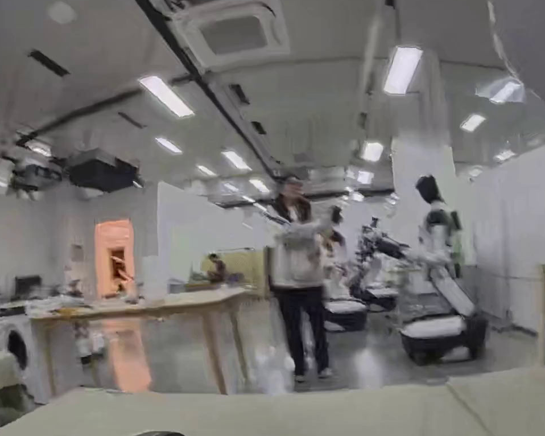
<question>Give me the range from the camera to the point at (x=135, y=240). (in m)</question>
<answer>around 7.441 m</answer>
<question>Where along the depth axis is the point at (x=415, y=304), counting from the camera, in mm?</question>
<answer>around 4201 mm</answer>
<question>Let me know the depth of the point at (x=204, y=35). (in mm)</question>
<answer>around 3108 mm</answer>
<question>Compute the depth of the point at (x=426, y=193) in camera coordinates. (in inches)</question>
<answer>around 96.7 in</answer>
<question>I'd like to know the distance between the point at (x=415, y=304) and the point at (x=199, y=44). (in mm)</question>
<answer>around 4364 mm</answer>
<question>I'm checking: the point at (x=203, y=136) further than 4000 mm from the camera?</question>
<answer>yes</answer>
